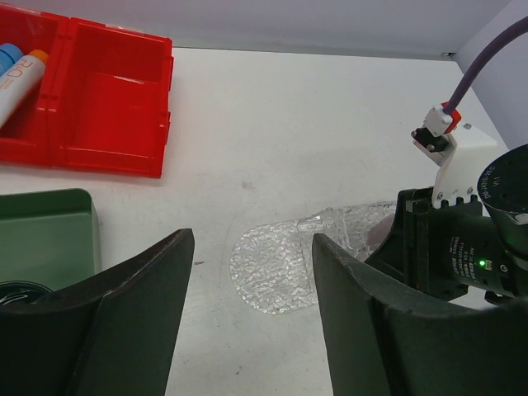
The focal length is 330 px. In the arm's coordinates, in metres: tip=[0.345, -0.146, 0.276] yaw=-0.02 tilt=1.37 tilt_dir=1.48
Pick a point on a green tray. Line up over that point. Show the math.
Green tray: at (50, 249)
Spot straight below the gripper: (186, 314)
Error right in the image ≈ -0.154 m
Error up in the image ≈ 0.058 m
Image right, in the arm's axes = (cos(yaw), sin(yaw)) = (cos(-0.02), sin(-0.02)) = (1.000, -0.020)
Image up, in the arm's axes = (-sin(yaw), cos(yaw)) = (0.020, 1.000)
Move = error right * image right + error up * image up = -0.154 * (1.000, -0.020) + 0.058 * (0.020, 1.000) = (-0.153, 0.061) m
Target = tip + move = (0.345, -0.146) + (-0.153, 0.061) = (0.192, -0.085) m
Distance to move = sqrt((-0.153)^2 + 0.061^2) = 0.165 m
Lined up before moving (within 0.02 m)? 0.165 >= 0.02, so no
